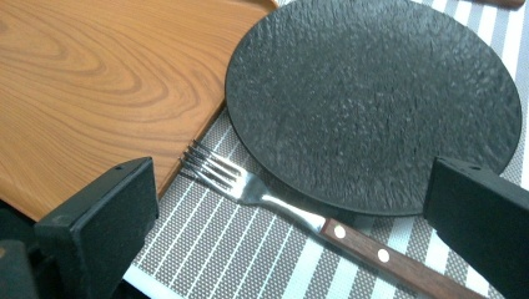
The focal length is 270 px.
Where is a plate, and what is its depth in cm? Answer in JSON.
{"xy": [374, 99], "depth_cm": 21.0}
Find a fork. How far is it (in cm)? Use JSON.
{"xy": [300, 211], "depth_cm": 17.8}
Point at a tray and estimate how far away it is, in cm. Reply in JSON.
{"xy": [87, 80], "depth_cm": 24.4}
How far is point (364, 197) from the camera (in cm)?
16.6
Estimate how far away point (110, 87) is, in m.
0.24
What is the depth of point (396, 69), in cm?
22.1
